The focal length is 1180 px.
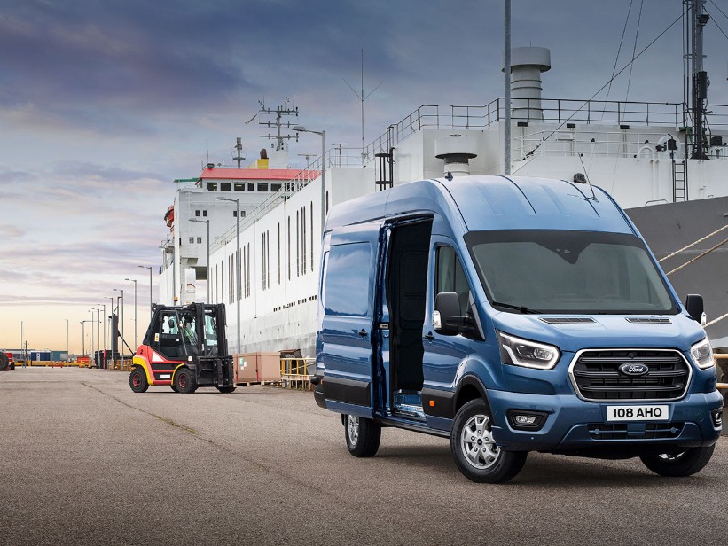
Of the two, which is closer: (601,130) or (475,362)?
(475,362)

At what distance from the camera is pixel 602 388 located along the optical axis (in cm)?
874

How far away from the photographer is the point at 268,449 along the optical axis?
12.5 metres

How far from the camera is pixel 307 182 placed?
57.2 m

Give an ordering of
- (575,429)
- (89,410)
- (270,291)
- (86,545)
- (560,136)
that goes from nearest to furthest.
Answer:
1. (86,545)
2. (575,429)
3. (89,410)
4. (560,136)
5. (270,291)

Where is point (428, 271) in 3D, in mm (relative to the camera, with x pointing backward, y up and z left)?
(-10340, 12, -566)

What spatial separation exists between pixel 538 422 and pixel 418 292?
3.10 m

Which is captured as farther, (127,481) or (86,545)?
(127,481)

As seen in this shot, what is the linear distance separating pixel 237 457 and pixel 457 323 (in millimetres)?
3220

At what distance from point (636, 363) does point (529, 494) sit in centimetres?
125

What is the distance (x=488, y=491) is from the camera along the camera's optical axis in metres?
8.79

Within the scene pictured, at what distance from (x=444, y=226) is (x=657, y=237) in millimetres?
13225

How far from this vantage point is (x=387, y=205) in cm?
1141

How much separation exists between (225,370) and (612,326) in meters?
24.1

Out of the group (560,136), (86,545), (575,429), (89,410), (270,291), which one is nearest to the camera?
(86,545)

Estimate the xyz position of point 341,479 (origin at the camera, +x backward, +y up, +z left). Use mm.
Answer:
(-9671, -1686, 181)

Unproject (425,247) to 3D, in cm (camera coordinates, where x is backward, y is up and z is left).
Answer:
(-1161, 25, -60)

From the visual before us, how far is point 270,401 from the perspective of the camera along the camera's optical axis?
25784mm

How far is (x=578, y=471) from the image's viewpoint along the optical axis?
34.3 feet

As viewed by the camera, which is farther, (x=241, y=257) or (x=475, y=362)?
(x=241, y=257)

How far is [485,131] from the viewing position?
34773 millimetres

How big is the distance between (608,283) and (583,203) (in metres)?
0.95

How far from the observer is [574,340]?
28.5 feet
